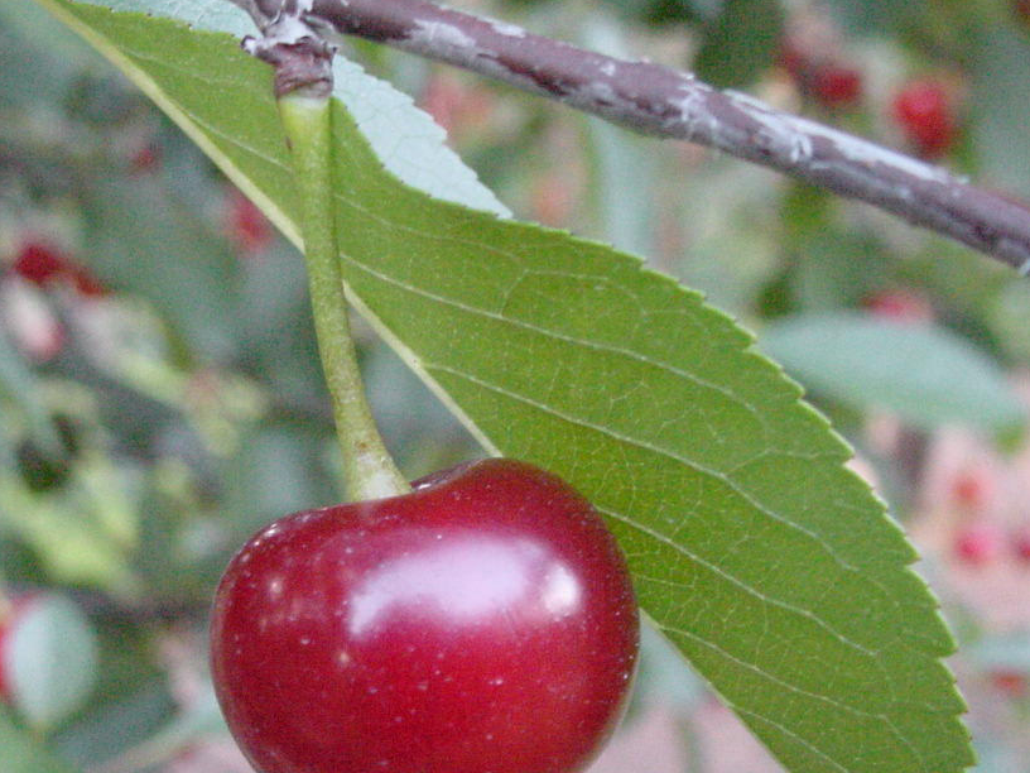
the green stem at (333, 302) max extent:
20mm
